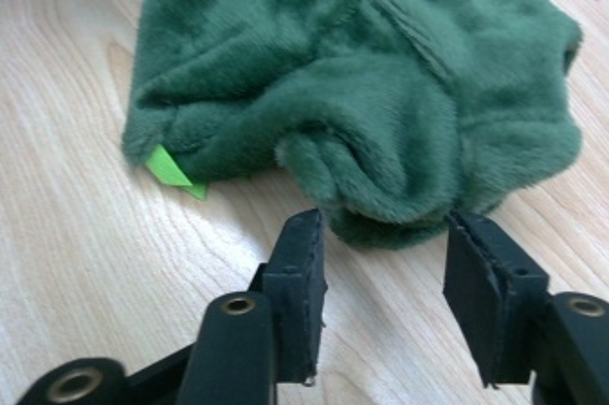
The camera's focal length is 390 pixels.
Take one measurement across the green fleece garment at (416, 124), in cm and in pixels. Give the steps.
True size ≈ 14.4 cm
Endpoints: (127, 124), (573, 124)
Apparent size = 573 − 127 = 446 px
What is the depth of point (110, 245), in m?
0.128
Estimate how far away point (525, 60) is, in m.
0.122
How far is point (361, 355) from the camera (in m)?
0.132
